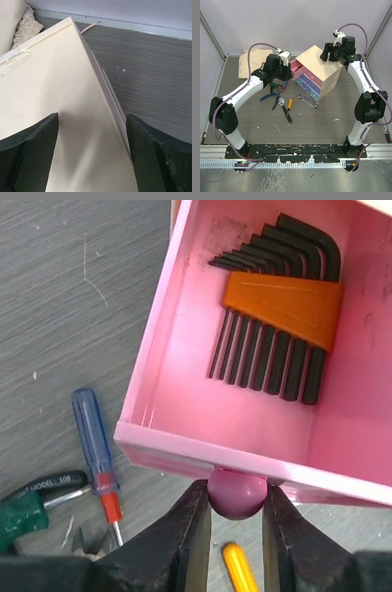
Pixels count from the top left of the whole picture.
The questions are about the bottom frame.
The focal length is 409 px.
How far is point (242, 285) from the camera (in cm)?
16.8
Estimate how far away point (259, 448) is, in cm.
17.1
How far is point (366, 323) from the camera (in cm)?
14.9
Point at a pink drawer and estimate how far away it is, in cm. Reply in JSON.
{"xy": [380, 349], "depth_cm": 13.5}
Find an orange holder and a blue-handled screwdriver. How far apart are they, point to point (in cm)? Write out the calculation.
Orange holder: pixel (280, 307), depth ≈ 17.0 cm
Blue-handled screwdriver: pixel (95, 437), depth ≈ 30.5 cm
Difference across the image ≈ 13.6 cm
Depth difference = 30.5 − 17.0 = 13.5 cm
Distance = √(difference across the image² + depth difference²) = √(13.6² + 13.5²) = 19.2 cm
